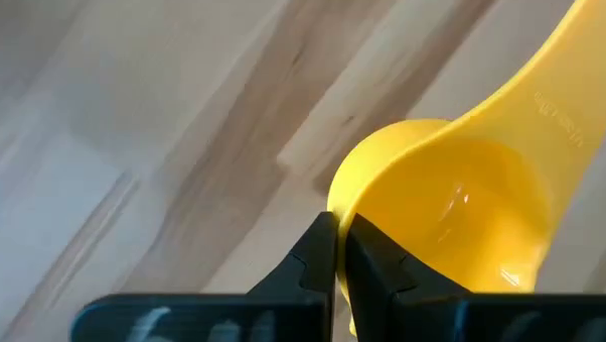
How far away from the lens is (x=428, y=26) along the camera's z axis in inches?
6.97

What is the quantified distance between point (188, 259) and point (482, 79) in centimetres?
19.5

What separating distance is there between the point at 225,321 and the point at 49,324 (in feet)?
0.611

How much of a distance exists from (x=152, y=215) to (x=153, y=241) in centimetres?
1.4

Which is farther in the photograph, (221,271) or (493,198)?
(221,271)

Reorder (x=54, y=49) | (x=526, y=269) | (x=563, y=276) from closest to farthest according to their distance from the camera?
(x=526, y=269), (x=54, y=49), (x=563, y=276)

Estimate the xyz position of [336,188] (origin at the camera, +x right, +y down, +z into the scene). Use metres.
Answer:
(0.012, 0.006, 0.111)

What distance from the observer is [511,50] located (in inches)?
7.42

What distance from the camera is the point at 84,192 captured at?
159mm

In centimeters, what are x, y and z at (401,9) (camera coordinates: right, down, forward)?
(5.3, -8.6, 17.3)

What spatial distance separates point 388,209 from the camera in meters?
0.124

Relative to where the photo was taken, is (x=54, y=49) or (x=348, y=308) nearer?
(x=54, y=49)

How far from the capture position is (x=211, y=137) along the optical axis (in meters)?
0.166

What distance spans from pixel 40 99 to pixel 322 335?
173 millimetres

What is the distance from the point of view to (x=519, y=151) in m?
0.092

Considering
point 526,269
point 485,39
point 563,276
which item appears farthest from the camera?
point 563,276

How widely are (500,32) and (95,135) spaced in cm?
22.5

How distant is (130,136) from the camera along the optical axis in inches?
6.26

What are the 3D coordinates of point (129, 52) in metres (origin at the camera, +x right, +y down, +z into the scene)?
(-0.081, -0.055, 0.153)

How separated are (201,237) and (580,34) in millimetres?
170

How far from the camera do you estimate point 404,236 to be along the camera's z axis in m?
0.127

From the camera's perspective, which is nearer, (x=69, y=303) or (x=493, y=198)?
(x=493, y=198)

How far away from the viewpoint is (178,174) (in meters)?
0.166
